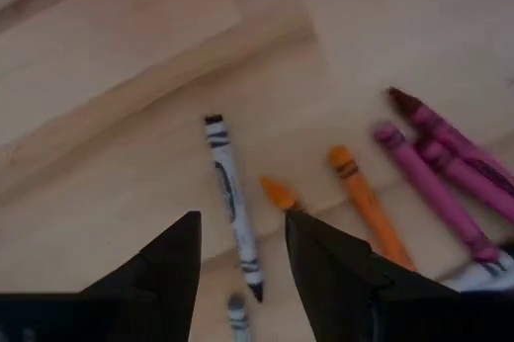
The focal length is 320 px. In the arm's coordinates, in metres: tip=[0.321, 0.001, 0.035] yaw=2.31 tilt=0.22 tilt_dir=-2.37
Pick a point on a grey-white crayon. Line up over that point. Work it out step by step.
Grey-white crayon: pixel (230, 188)
Where the gripper would land: (240, 196)
Offset right in the image ≈ -0.004 m
Offset up in the image ≈ 0.004 m
Image right, in the arm's axes = (cos(yaw), sin(yaw)) = (cos(2.31), sin(2.31)) = (-0.674, 0.739)
Image up, in the arm's axes = (-sin(yaw), cos(yaw)) = (-0.739, -0.674)
Move = offset right · image right + offset up · image up = -0.004 · (-0.674, 0.739) + 0.004 · (-0.739, -0.674) = (0.000, -0.006) m
Goal = tip + move = (0.321, 0.001) + (0.000, -0.006) = (0.321, -0.005) m
Length of the move = √(0.000² + (-0.006)²) = 0.006 m
Lined up to begin with (within 0.02 m)? 0.006 < 0.02, so yes
